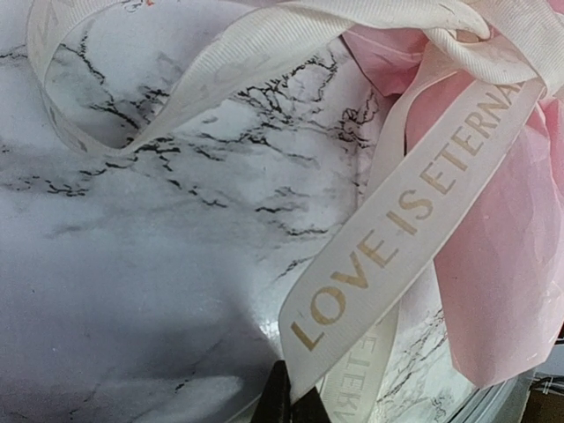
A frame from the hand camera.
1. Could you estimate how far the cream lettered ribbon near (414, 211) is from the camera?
It's roughly 7.3 centimetres from the lens.
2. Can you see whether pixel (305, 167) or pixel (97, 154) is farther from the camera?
Pixel (305, 167) is more distant.
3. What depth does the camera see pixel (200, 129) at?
About 8.2 centimetres from the camera.
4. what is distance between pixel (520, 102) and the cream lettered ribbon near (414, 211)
About 5.5 centimetres apart.
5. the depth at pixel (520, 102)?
It's roughly 7.1 centimetres from the lens.
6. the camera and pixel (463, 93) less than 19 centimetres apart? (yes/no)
Yes.
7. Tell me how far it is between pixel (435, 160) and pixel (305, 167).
Around 4.4 centimetres, point to point.
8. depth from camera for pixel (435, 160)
It's roughly 7.6 centimetres from the lens.
